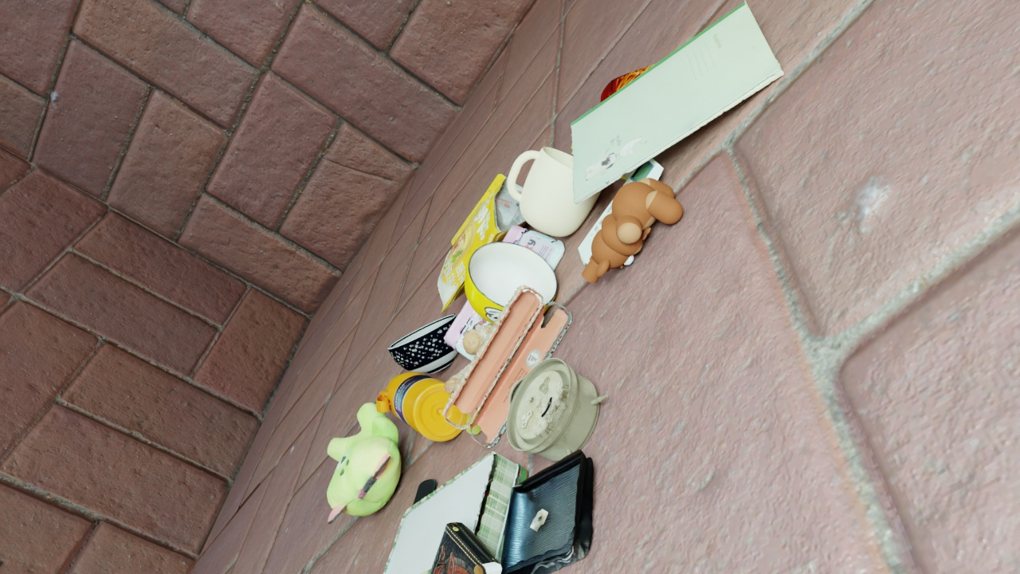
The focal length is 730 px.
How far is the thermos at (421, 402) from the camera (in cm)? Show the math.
Edges: (386, 387), (462, 431)
Real span across the view ≈ 12.7 cm
Span in pixels = √((462 − 386)² + (431 − 387)²) = 88 px
Depth = focal length × real span ÷ span in pixels = 730 × 12.7 ÷ 88 = 105.4 cm
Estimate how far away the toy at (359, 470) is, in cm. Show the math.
Edges: (364, 403), (364, 516)
Real span across the view ≈ 16.7 cm
Span in pixels = 516 − 403 = 113 px
Depth = focal length × real span ÷ span in pixels = 730 × 16.7 ÷ 113 = 107.9 cm
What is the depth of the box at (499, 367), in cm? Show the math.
Edges: (540, 293), (455, 426)
Real span across the view ≈ 18.1 cm
Span in pixels = √((540 − 455)² + (426 − 293)²) = 158 px
Depth = focal length × real span ÷ span in pixels = 730 × 18.1 ÷ 158 = 83.6 cm
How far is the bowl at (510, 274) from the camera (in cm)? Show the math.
Edges: (464, 281), (557, 281)
Real span across the view ≈ 11.9 cm
Span in pixels = 557 − 464 = 93 px
Depth = focal length × real span ÷ span in pixels = 730 × 11.9 ÷ 93 = 93.4 cm
